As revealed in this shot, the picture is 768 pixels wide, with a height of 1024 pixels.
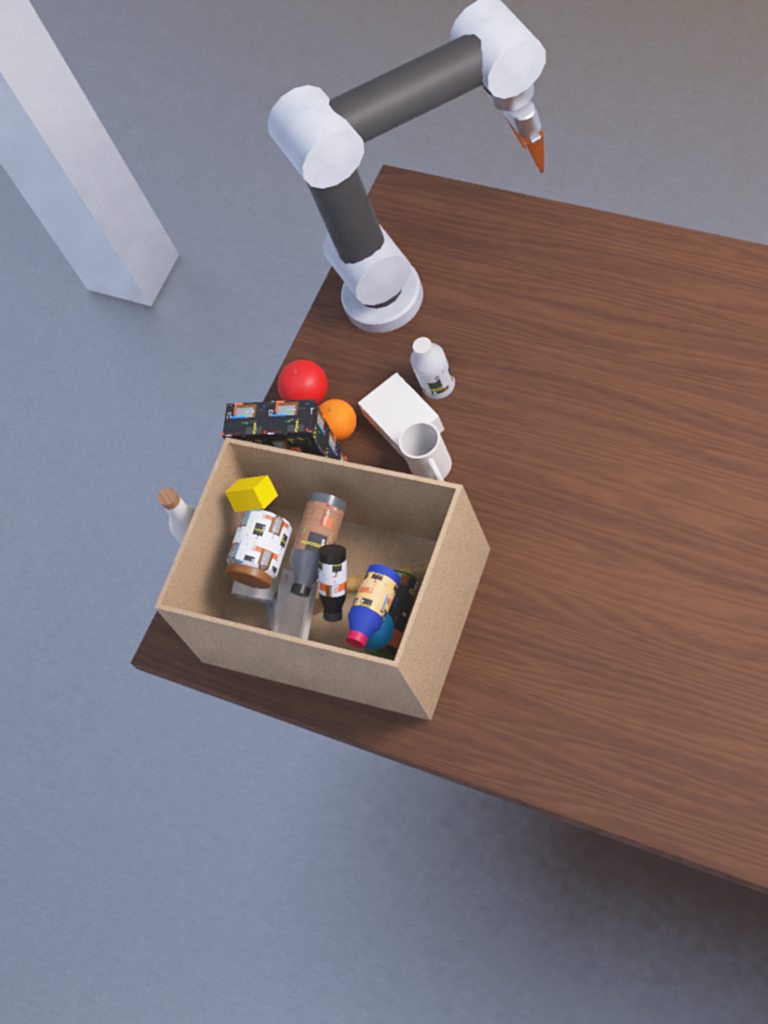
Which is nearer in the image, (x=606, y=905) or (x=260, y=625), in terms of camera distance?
(x=260, y=625)

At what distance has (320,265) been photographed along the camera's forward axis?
4.230 meters

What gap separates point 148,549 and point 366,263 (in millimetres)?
1275

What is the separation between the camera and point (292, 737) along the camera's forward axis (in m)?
3.686

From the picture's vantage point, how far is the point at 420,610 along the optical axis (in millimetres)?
2572

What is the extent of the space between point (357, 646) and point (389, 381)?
531 mm

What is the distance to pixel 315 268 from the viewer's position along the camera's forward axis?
4.229 metres

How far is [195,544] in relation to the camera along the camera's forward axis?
2.738 meters

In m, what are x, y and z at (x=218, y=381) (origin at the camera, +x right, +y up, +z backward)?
(-0.388, 0.306, -4.148)

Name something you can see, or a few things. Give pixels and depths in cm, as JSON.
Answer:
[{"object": "bottle", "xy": [432, 369], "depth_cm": 290.1}]

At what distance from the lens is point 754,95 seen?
163.24 inches

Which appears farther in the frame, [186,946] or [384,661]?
[186,946]

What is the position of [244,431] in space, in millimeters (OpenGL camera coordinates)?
(-220, 127, -2788)

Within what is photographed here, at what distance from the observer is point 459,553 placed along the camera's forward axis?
8.813 ft

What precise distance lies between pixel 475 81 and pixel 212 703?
156.7cm

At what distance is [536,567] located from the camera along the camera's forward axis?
279.1 cm

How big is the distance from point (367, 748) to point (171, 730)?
1.121 meters

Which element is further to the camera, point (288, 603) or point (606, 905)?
point (606, 905)
